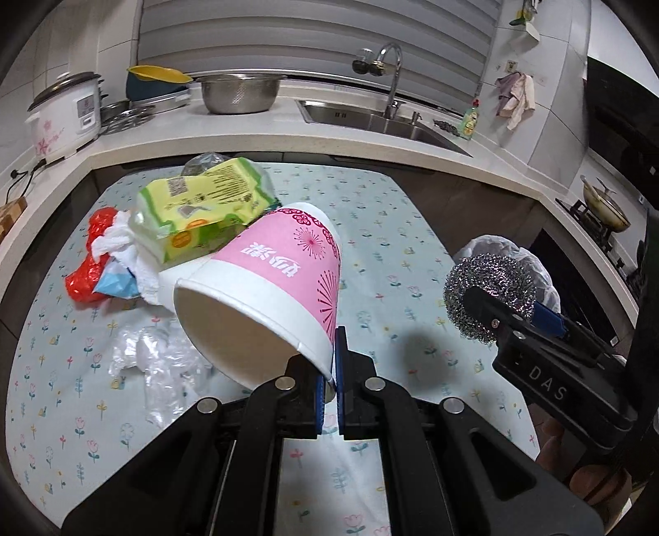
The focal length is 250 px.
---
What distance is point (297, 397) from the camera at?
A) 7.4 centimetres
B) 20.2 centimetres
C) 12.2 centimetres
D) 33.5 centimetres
A) 7.4 centimetres
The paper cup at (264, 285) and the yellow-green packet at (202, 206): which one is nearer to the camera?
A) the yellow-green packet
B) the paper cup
B) the paper cup
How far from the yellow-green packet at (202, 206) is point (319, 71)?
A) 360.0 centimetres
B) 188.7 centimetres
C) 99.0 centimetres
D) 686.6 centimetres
C) 99.0 centimetres
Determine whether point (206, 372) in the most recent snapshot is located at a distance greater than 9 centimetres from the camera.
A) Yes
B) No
A) Yes
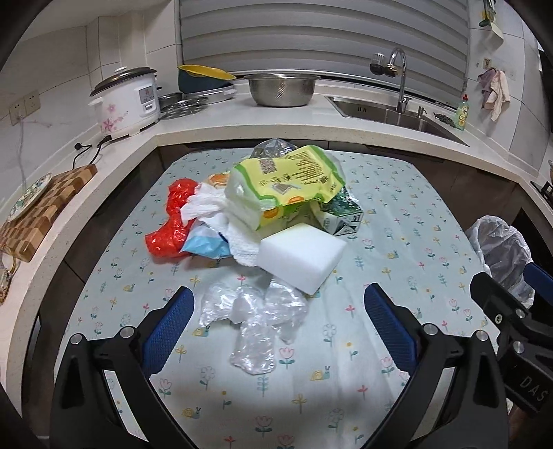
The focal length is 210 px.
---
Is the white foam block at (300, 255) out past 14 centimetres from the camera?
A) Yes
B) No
A) Yes
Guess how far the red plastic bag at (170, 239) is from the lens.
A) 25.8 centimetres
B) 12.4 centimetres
A) 25.8 centimetres
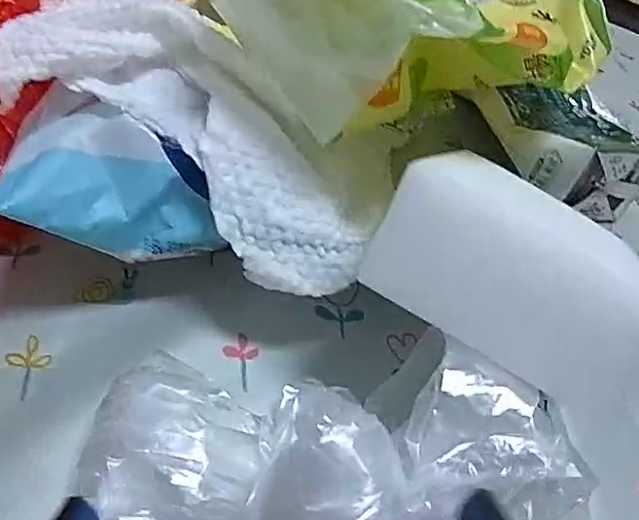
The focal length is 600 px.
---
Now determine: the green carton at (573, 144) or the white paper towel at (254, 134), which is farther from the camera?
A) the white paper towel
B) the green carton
B) the green carton
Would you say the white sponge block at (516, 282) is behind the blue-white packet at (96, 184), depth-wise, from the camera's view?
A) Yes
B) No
B) No
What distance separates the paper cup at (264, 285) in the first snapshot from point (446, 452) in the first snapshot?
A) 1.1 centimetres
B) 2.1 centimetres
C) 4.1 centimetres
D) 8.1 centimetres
D) 8.1 centimetres
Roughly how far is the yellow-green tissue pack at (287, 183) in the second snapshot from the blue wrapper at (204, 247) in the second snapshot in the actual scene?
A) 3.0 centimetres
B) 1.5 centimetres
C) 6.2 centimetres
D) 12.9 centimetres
D) 12.9 centimetres
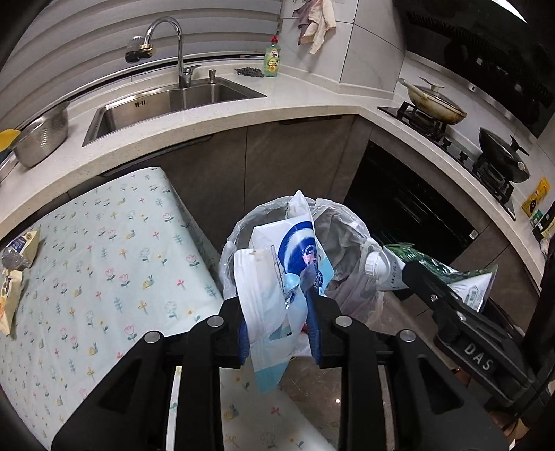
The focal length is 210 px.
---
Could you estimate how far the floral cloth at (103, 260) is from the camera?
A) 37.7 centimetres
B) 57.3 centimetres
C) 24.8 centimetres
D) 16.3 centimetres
C) 24.8 centimetres
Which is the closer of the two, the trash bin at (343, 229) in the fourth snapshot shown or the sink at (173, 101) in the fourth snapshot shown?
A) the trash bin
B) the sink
A) the trash bin
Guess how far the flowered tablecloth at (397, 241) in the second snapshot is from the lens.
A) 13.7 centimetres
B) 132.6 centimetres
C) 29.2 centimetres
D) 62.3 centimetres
C) 29.2 centimetres
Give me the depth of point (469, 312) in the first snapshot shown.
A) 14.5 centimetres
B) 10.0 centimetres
A) 14.5 centimetres
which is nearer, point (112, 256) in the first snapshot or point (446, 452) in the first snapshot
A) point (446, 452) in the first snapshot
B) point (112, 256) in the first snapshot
A) point (446, 452) in the first snapshot
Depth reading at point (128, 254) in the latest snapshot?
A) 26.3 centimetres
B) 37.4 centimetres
A) 26.3 centimetres
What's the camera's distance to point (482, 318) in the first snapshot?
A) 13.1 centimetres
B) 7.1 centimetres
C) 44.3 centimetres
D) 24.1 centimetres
A) 13.1 centimetres
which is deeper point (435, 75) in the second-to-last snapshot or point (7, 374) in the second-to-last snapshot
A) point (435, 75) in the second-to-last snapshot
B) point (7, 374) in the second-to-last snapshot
A) point (435, 75) in the second-to-last snapshot
